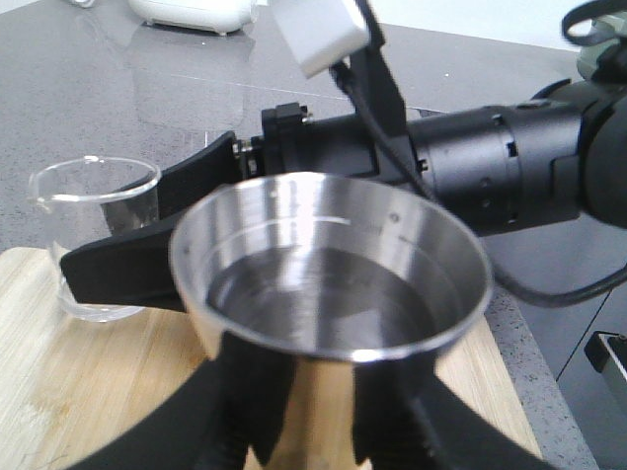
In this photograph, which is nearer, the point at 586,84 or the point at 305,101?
the point at 586,84

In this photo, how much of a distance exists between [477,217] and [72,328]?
0.192m

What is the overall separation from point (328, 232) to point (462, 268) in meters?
0.027

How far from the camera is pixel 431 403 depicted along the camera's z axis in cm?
8.0

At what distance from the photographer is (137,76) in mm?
597

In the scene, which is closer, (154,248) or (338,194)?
(338,194)

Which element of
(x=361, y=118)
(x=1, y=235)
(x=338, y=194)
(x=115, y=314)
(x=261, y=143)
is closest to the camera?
(x=338, y=194)

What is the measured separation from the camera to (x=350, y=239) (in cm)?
9.4

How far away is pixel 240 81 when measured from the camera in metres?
0.644

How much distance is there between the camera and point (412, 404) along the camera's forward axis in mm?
79

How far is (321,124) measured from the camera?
0.197 meters

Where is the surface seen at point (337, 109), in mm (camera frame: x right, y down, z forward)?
(30, -159, 610)

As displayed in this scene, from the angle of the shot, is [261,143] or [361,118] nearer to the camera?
[361,118]

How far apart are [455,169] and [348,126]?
0.046 m

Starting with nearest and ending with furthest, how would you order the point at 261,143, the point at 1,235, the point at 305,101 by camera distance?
1. the point at 261,143
2. the point at 1,235
3. the point at 305,101

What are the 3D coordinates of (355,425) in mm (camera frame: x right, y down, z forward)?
(6, 26, 69)

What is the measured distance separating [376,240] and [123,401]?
0.162 metres

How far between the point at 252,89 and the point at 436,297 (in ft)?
1.924

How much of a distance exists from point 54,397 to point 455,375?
0.183 m

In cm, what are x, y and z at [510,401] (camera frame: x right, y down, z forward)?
(9.5, 8.0, 23.9)

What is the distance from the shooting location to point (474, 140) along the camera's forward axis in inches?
7.58

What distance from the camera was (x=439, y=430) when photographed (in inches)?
2.86

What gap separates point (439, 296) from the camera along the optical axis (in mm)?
83
